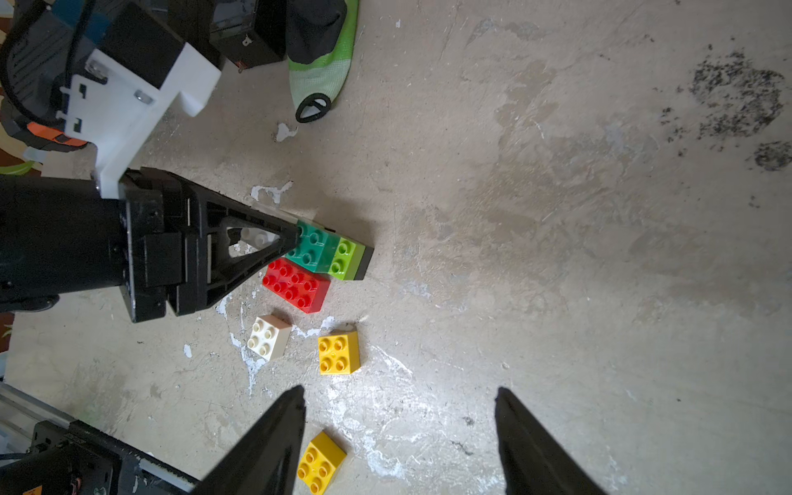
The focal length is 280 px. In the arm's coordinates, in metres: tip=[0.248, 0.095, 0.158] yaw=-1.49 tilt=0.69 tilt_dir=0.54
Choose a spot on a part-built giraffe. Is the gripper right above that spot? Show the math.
Part-built giraffe: at (326, 251)
Going straight down, the gripper lands at: (457, 337)
Offset right in the picture ≈ -0.102 m
Offset up in the picture ≈ 0.066 m
Picture right, in the arm's axes = (cos(yaw), sin(yaw)) = (cos(-1.49), sin(-1.49)) = (0.081, -0.997)
Picture up, in the arm's axes = (-sin(yaw), cos(yaw)) = (0.997, 0.081)
Move = offset right * picture right + offset up * picture up = -0.102 * (0.081, -0.997) + 0.066 * (0.997, 0.081) = (0.058, 0.107) m
Target = tip + move = (0.248, 0.095) + (0.058, 0.107) = (0.306, 0.202) m
Length of the move = sqrt(0.058^2 + 0.107^2) = 0.122 m
Lined up (within 0.02 m)? 0.122 >= 0.02, so no
